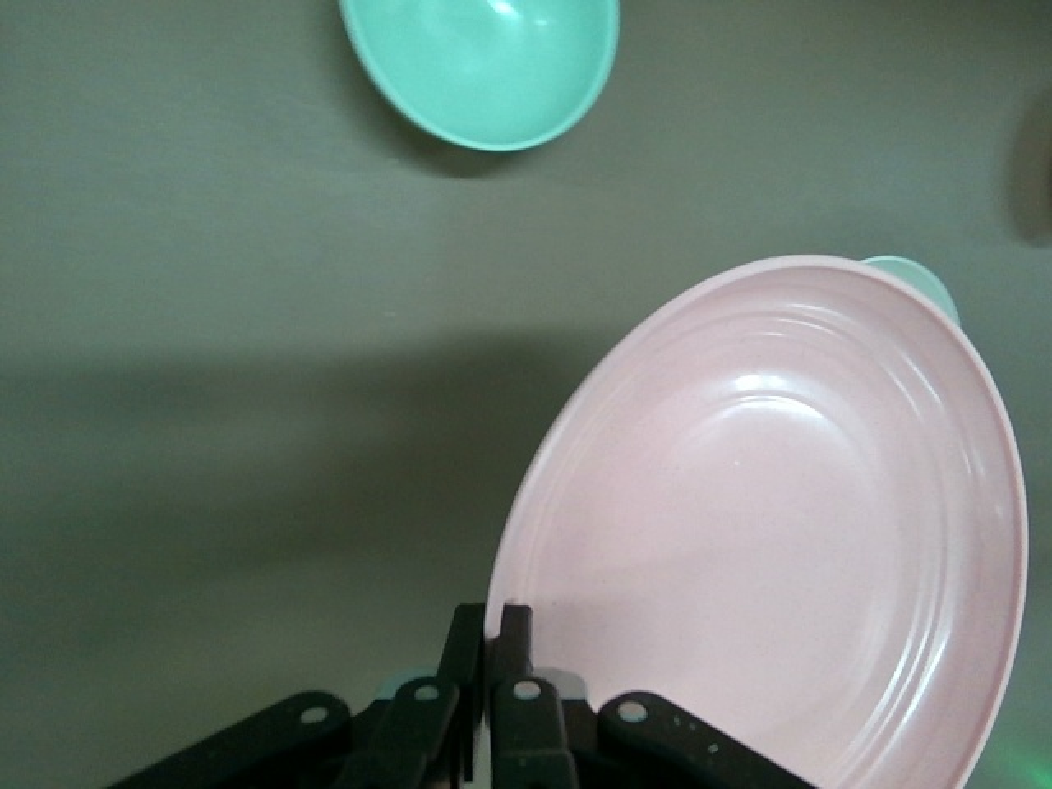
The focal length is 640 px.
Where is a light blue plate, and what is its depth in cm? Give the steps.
Location: (495, 74)
Edges: (370, 75), (607, 75)
Apparent size = 607 − 370 = 237 px
Actual size ≈ 12.0 cm
Distance = focal length × actual size / apparent size = 640 × 12.0 / 237 = 32.4 cm
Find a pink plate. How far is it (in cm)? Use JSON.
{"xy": [765, 533], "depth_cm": 18.6}
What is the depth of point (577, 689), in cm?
15.9
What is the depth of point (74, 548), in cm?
32.4
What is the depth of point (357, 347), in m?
0.359
